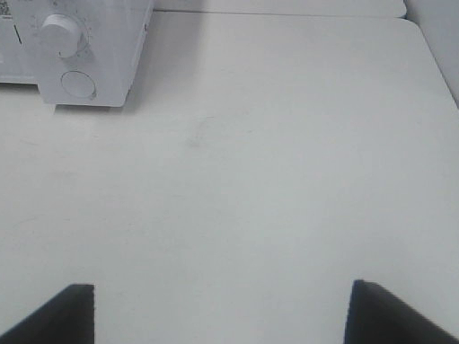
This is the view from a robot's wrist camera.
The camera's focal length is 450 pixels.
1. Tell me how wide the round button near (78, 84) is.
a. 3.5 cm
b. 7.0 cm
a
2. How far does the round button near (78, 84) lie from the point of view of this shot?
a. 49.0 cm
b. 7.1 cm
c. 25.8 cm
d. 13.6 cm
a
